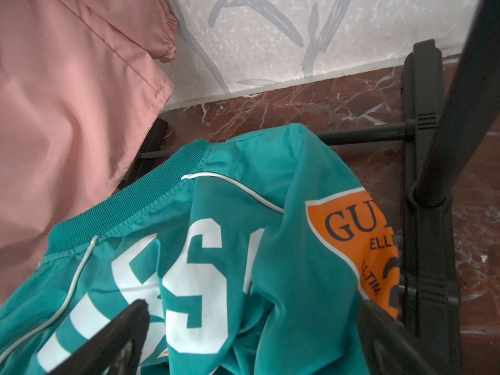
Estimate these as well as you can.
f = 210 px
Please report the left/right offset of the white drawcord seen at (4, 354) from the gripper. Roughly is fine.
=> Left by 20 centimetres.
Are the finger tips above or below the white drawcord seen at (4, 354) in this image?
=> Above.
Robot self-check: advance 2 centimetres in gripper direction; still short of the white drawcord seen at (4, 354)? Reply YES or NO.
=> YES.
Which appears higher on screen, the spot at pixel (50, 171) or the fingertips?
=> The spot at pixel (50, 171).
